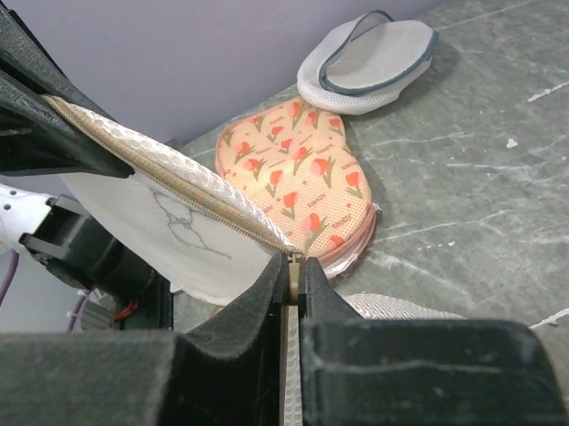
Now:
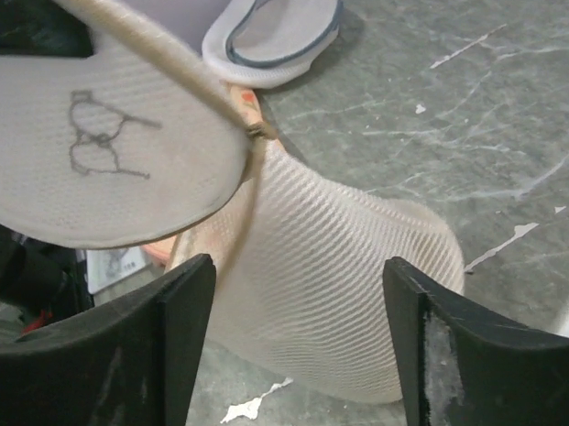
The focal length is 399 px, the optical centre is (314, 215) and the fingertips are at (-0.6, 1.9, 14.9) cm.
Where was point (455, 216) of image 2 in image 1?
[541, 260]
